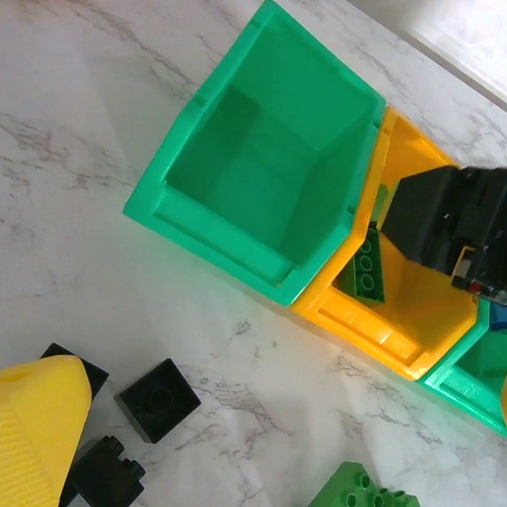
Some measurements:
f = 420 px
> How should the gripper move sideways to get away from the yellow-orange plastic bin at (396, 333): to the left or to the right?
left
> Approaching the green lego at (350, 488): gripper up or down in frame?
down
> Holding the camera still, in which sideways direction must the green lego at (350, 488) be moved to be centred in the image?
left
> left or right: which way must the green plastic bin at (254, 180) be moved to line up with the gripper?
right
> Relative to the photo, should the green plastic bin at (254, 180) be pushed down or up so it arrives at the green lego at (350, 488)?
down
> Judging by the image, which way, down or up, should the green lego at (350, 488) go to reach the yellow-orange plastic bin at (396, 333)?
up
